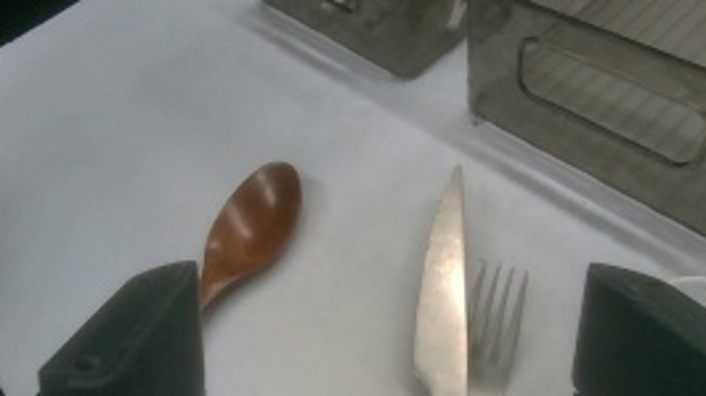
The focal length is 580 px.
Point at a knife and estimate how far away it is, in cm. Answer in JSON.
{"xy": [441, 314], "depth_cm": 22.9}
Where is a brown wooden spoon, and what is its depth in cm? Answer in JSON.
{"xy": [253, 227], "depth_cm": 27.2}
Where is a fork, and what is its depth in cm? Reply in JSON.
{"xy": [494, 330], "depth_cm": 23.8}
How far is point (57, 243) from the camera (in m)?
0.312
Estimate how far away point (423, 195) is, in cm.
28.5
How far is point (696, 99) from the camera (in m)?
0.201
